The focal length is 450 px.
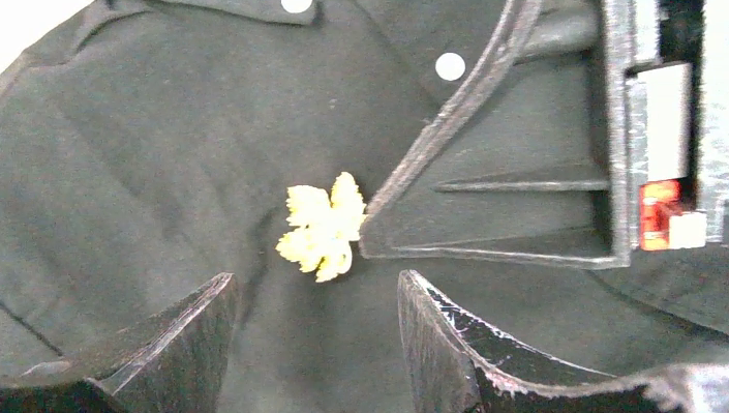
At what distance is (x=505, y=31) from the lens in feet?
0.368

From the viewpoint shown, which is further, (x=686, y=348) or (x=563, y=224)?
(x=686, y=348)

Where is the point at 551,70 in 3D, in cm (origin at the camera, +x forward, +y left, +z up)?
(11.5, -4.7, 3.4)

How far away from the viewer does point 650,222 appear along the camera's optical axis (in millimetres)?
115

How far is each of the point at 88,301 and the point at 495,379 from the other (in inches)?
6.17

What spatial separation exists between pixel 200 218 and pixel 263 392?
0.239 ft

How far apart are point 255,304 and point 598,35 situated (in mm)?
143

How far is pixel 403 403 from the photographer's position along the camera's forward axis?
6.67 inches

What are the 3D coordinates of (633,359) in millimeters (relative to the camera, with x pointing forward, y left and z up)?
(169, -100, -57)

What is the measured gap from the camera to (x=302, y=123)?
18.2 cm

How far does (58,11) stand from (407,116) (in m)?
0.157

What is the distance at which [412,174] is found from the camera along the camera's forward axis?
0.136 metres

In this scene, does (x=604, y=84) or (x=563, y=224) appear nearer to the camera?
(x=604, y=84)

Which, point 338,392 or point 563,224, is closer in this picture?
point 563,224

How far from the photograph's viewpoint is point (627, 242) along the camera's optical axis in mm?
115

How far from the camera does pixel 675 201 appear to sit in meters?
0.112

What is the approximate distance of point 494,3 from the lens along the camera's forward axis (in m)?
0.189

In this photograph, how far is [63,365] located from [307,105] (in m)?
0.133

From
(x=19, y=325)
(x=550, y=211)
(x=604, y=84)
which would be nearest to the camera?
(x=604, y=84)

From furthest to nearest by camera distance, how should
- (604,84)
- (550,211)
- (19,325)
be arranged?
(19,325) → (550,211) → (604,84)

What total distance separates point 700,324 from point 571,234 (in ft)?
0.242

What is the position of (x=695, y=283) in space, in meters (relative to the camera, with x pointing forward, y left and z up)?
(0.174, -0.126, -0.029)

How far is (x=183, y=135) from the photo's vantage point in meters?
0.177
